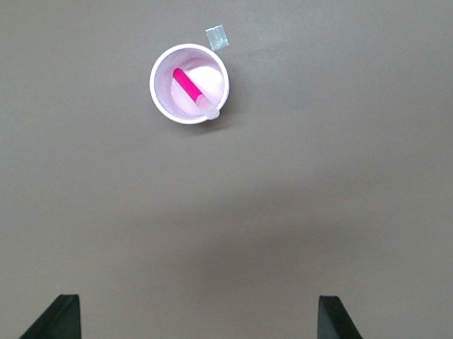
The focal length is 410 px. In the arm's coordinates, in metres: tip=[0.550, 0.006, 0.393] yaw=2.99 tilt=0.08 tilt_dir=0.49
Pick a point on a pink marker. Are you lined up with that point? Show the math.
Pink marker: at (207, 107)
Going straight down, the gripper lands at: (236, 159)
Error right in the image ≈ -0.030 m
Error up in the image ≈ 0.074 m
Image right, in the arm's axes = (cos(yaw), sin(yaw)) = (cos(2.99), sin(2.99)) = (-0.989, 0.151)
Image up, in the arm's axes = (-sin(yaw), cos(yaw)) = (-0.151, -0.989)
Move = error right · image right + error up · image up = -0.030 · (-0.989, 0.151) + 0.074 · (-0.151, -0.989) = (0.018, -0.078) m
Goal = tip + move = (0.550, 0.006) + (0.018, -0.078) = (0.568, -0.072) m
Distance to move = √(0.018² + (-0.078)²) = 0.080 m
Lined up (within 0.02 m)? 0.080 ≥ 0.02, so no
